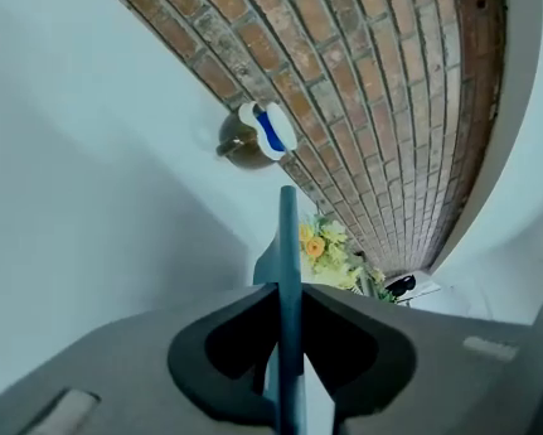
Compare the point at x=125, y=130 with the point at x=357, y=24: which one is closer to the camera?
the point at x=125, y=130
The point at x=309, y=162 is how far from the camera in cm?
55.7 cm
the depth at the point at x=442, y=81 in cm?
29.8 cm
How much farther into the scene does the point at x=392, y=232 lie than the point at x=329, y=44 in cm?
78.7 cm
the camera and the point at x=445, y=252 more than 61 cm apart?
yes
